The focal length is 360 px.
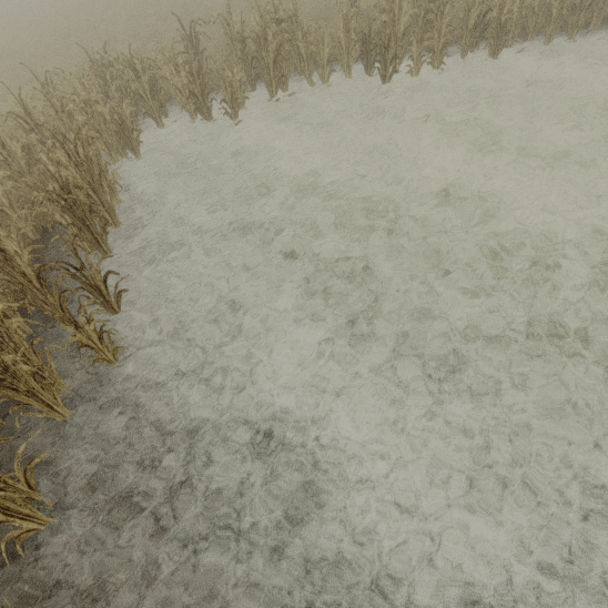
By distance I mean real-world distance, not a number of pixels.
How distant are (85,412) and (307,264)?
382cm

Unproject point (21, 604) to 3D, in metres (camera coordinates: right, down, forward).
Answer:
(-2.66, 2.83, 3.22)

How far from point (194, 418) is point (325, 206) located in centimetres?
466

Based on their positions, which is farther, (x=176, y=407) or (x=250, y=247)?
(x=250, y=247)

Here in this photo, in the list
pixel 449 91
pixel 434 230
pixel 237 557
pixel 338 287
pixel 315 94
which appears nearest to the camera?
pixel 237 557

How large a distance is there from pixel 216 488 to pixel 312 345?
6.84 feet

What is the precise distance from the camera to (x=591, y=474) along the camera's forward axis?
134 inches

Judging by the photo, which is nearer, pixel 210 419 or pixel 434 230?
pixel 210 419

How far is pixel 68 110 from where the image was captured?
8.38 meters

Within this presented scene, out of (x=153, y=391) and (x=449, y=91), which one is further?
(x=449, y=91)

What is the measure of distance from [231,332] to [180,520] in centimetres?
243

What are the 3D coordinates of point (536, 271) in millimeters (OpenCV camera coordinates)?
(3456, -476, 5296)

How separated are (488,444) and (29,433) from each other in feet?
18.0

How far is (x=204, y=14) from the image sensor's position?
59.0 ft

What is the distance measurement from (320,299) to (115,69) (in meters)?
9.13

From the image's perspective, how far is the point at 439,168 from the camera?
7.50m

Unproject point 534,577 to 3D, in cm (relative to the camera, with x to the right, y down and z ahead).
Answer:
(198, 235, 293)

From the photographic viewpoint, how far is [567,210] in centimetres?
614

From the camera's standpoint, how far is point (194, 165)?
8.83 metres

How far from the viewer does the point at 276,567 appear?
10.5 feet

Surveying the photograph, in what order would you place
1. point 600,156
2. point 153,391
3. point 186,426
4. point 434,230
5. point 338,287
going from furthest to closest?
point 600,156
point 434,230
point 338,287
point 153,391
point 186,426

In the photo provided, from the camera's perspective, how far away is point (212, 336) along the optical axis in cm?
514

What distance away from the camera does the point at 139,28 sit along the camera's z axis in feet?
61.3
